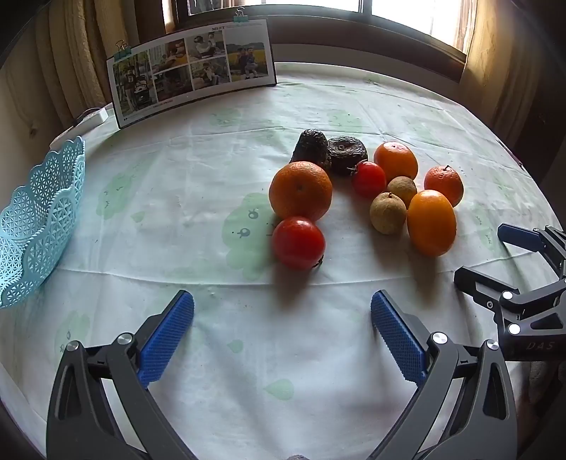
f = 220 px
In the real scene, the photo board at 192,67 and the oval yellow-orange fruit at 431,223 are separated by 38.9 centimeters, point to point.
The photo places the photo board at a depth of 26.3 centimeters.
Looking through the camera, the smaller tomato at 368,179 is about 14.6 centimeters away.
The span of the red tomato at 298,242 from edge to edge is 2.9 centimeters.
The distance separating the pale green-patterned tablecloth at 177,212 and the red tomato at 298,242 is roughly 9.8 centimeters.
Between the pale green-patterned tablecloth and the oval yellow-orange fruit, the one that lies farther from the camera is the pale green-patterned tablecloth.
